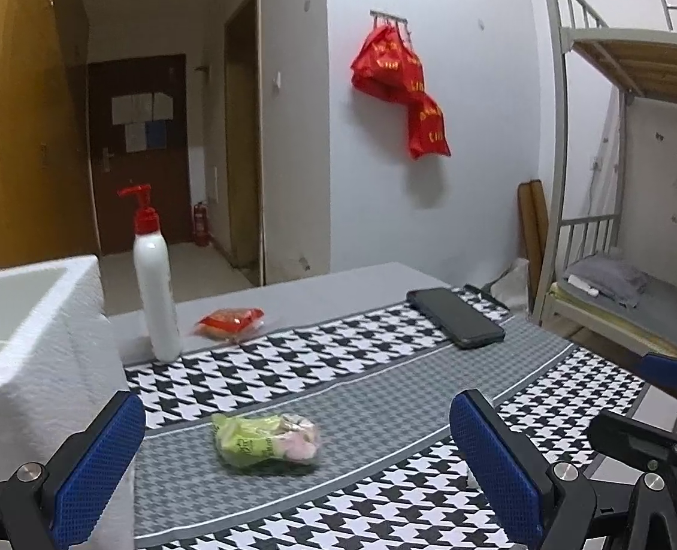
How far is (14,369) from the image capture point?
0.095 m

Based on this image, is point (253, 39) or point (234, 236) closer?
point (253, 39)

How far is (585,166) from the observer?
1873 mm

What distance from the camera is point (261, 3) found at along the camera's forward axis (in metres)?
1.728

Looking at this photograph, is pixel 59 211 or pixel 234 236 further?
pixel 234 236

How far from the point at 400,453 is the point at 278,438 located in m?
0.103

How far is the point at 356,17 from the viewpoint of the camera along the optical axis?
1.274 meters

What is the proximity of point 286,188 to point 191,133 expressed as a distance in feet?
7.453

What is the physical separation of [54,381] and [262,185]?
7.005 ft

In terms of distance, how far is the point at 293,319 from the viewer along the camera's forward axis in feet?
1.656

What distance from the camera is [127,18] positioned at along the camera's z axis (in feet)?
8.705

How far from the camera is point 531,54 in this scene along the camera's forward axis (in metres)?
1.886

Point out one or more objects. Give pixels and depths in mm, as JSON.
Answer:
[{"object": "green-pink packet", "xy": [267, 439], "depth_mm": 247}]

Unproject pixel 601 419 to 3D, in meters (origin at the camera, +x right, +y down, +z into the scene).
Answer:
(0.118, 0.061, 0.123)

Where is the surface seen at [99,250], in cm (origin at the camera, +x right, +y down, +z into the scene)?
(-244.0, -26.8, 321.2)

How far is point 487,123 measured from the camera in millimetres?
1817

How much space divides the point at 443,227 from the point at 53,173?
2242 millimetres

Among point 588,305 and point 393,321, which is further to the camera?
point 588,305
